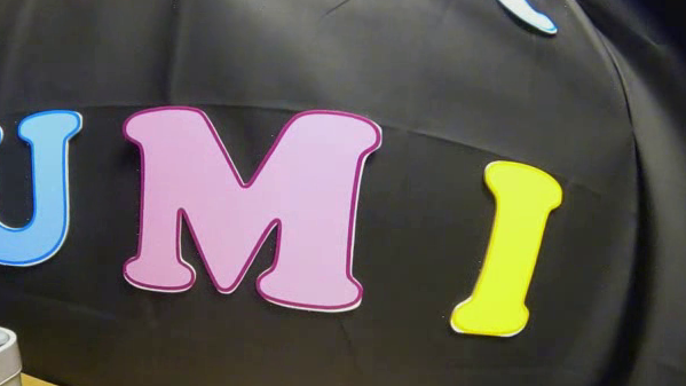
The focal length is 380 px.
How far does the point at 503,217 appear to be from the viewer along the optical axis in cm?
58.0

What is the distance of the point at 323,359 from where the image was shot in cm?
54.9

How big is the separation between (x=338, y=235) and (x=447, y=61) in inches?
15.54

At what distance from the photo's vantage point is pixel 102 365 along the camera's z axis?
1.610 feet

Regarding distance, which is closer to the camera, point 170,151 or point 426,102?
point 170,151

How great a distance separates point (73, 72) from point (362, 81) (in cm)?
48.1

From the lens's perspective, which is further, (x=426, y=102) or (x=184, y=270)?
(x=426, y=102)

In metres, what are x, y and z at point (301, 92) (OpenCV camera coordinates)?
(-0.050, -0.176, 0.547)

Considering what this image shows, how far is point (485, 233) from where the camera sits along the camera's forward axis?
0.58 meters

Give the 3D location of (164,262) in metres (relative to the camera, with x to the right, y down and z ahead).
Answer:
(-0.271, 0.117, 0.498)

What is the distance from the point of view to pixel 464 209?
57.4 centimetres

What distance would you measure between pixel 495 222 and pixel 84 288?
0.71 m

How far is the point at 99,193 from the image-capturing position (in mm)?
485

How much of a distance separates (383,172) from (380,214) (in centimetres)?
7.1

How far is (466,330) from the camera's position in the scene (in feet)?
1.89

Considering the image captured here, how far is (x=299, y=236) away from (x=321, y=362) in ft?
0.80

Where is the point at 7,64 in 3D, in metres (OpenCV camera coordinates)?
(-0.546, -0.334, 0.430)

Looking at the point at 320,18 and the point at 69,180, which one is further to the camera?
the point at 320,18

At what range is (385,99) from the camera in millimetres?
564

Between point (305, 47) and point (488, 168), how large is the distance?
13.86 inches

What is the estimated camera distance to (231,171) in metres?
0.52
